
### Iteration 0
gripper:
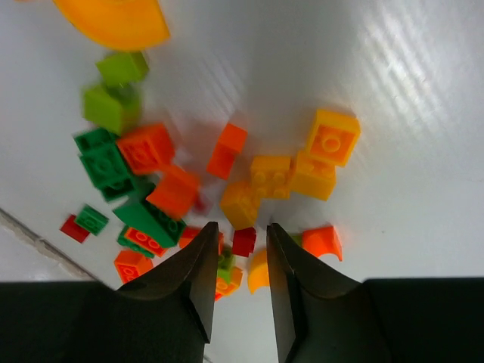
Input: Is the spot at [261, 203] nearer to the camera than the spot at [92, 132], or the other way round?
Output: the spot at [92, 132]

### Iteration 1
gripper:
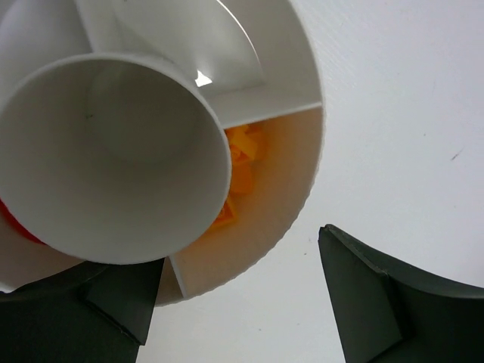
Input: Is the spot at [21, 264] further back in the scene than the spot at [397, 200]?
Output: no

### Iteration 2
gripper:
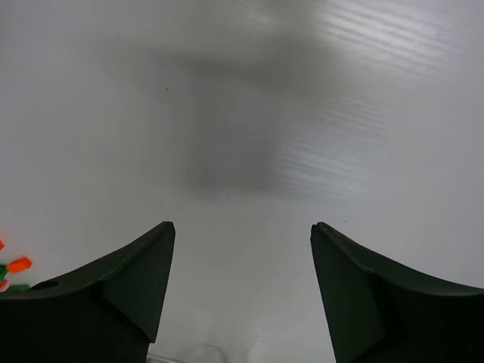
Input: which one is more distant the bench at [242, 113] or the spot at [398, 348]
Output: the bench at [242, 113]
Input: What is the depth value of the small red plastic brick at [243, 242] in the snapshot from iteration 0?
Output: Depth: 15.6 cm.
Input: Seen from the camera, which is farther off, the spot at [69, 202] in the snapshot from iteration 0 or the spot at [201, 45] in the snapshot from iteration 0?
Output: My answer is the spot at [69, 202] in the snapshot from iteration 0.
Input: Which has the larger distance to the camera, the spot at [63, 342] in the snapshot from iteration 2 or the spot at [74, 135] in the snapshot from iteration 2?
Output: The spot at [74, 135] in the snapshot from iteration 2, I'd say.
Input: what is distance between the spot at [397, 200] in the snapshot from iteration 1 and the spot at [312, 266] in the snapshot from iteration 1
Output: About 9.8 cm, straight-line.
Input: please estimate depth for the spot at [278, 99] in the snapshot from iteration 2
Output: I'd say 18.4 cm.
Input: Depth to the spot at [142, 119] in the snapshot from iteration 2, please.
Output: 20.2 cm from the camera.
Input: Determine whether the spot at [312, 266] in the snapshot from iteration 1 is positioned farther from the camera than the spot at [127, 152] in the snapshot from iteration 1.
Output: yes
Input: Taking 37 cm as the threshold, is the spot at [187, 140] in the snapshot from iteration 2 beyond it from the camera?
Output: no
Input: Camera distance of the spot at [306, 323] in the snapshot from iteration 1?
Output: It's about 30.7 cm away.
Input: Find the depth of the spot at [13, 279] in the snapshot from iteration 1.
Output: I'd estimate 10.7 cm.
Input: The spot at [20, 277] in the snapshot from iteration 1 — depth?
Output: 10.9 cm or so.
